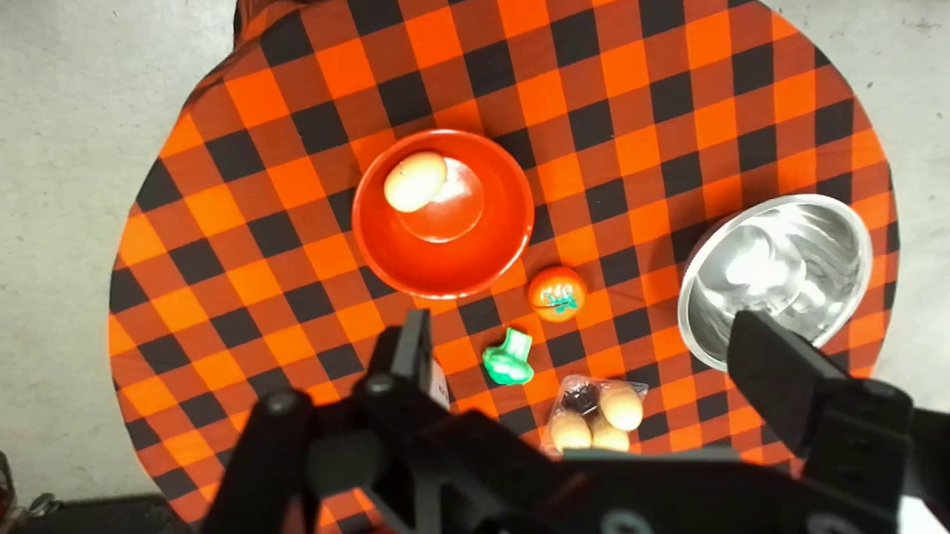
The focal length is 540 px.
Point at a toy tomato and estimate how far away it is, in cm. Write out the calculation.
Location: (557, 294)
Edges: (531, 305), (584, 283)
Apparent size = sqrt((584 - 531)**2 + (305 - 283)**2) = 57 px
Physical size ~ 5.9 cm
Depth = focal length * physical size / apparent size = 540 * 5.9 / 57 = 55.9 cm
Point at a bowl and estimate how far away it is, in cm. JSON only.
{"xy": [445, 260], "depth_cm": 55.5}
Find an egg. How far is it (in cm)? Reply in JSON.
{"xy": [415, 182], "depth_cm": 49.1}
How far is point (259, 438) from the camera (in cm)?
9.8
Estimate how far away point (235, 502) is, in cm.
8.4
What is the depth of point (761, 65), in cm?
51.4
